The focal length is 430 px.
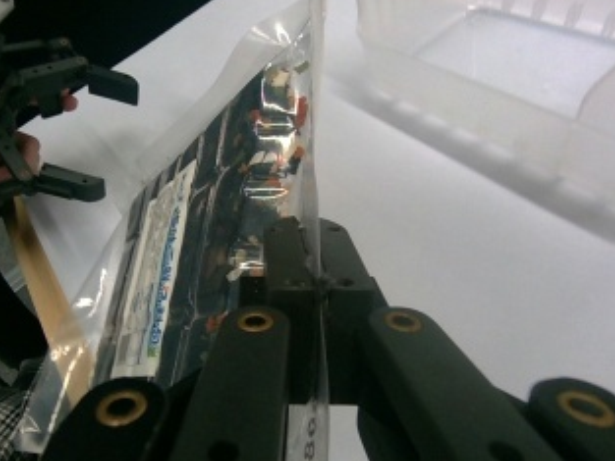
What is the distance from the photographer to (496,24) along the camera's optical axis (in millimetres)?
354

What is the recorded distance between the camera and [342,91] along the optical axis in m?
0.354

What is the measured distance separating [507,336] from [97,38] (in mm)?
1027

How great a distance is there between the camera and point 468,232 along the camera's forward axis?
0.256 meters

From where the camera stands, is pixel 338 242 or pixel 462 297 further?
pixel 462 297

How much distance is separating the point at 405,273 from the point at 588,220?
3.91 inches

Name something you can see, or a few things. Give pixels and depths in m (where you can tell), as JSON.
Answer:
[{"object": "film", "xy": [305, 142]}, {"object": "tray", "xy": [535, 83], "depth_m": 0.310}]

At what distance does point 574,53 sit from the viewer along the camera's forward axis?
1.036 feet

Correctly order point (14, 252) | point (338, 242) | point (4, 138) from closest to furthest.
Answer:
point (338, 242)
point (4, 138)
point (14, 252)

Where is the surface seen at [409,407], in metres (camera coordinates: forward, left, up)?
(0.056, -0.013, -0.023)

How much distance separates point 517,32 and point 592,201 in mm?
164

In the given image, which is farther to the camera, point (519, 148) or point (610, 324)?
point (519, 148)

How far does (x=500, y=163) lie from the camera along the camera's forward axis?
278 mm

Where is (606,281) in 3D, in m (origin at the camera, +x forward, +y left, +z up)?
(0.224, -0.146, -0.025)

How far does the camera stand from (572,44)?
321 millimetres

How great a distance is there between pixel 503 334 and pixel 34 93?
1.103 ft

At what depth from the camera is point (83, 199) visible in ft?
0.891

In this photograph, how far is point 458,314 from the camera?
0.231 m
